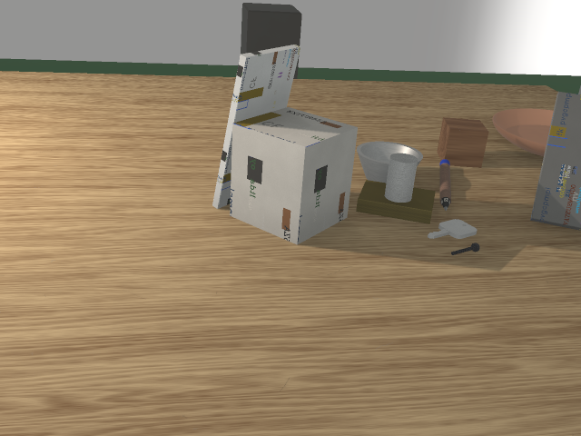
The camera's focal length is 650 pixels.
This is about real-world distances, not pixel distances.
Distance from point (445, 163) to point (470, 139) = 4 cm
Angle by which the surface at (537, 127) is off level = 2°
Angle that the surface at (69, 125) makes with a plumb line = 90°
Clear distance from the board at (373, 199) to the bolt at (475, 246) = 5 cm
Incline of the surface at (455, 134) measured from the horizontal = 90°
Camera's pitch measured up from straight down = 64°
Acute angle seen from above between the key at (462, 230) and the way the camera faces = 56°
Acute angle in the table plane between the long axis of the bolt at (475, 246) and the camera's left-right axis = 31°
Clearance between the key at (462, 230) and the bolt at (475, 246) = 2 cm
